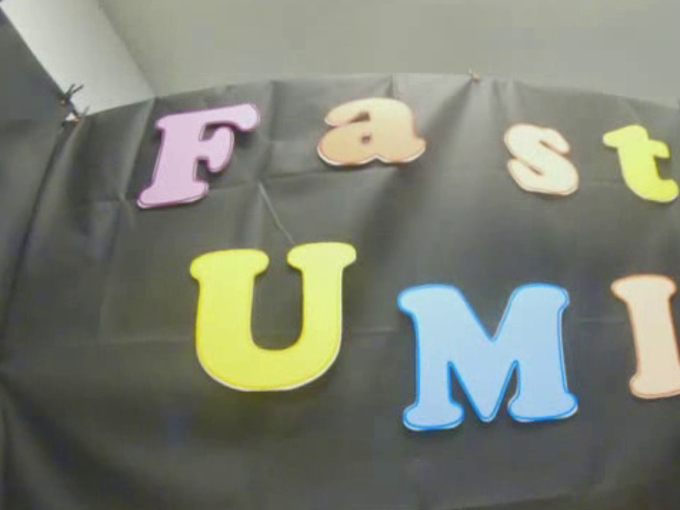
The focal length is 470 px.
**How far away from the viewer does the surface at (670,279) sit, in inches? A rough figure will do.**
Roughly 37 inches.

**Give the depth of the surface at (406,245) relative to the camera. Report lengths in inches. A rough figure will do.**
Approximately 40 inches.

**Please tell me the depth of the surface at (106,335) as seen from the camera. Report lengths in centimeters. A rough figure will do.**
94 centimeters from the camera.

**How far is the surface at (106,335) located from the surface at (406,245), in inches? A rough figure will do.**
Roughly 28 inches in a straight line.

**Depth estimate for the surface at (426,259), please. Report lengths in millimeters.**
Close to 993 millimeters.

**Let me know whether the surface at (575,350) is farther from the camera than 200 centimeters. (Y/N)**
N

